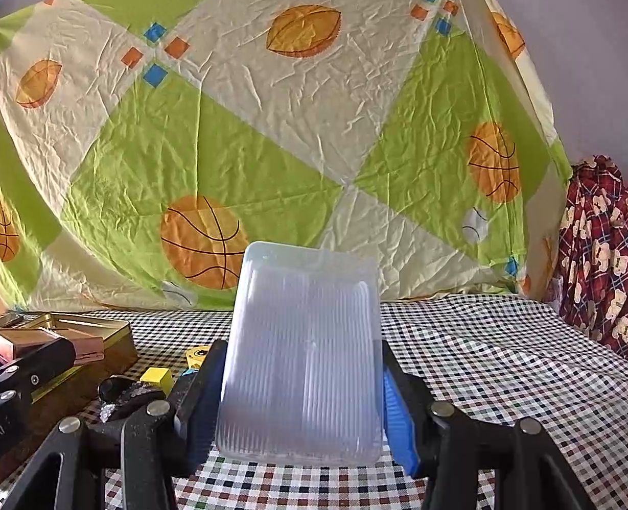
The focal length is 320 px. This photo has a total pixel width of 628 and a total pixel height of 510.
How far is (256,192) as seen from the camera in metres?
0.488

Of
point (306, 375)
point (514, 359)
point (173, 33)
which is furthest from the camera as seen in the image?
point (173, 33)

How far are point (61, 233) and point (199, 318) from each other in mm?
343

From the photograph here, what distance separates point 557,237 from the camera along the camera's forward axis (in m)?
0.581

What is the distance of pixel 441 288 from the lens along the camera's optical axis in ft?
1.788

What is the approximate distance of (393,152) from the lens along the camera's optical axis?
0.503 m

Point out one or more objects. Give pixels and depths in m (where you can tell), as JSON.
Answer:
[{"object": "translucent ribbed plastic tray", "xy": [302, 354], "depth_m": 0.097}, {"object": "red patterned fabric", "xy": [626, 251]}, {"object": "yellow cube", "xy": [156, 378], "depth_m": 0.265}]

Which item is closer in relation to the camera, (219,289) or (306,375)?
(306,375)

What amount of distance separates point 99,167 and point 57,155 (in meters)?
0.112

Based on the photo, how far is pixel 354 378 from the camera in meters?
0.095

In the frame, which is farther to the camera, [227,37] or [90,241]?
[90,241]

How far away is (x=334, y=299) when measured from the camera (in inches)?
4.24

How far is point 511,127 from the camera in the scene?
0.513 meters

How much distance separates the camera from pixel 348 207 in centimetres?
50.9

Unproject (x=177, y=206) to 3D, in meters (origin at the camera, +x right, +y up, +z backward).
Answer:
(-0.223, 0.081, -0.476)

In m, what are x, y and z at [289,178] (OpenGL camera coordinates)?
(-0.038, 0.122, -0.492)

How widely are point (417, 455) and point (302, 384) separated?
0.139 ft

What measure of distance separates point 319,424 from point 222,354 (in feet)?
0.134
